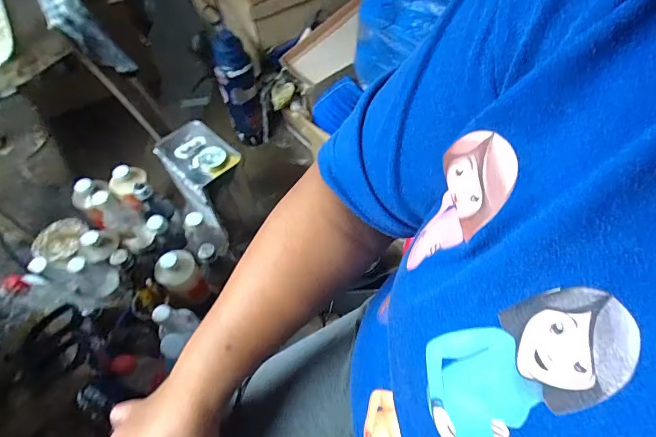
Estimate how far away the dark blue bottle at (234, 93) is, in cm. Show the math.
Edge pixels: (220, 26), (256, 145)
Actual span: about 31.7 cm
Apparent span = sqrt((256 - 220)^2 + (145 - 26)^2) = 124 px
Focal length: about 380 px
Depth = focal length * actual span / apparent span = 380 * 31.7 / 124 = 97.1 cm
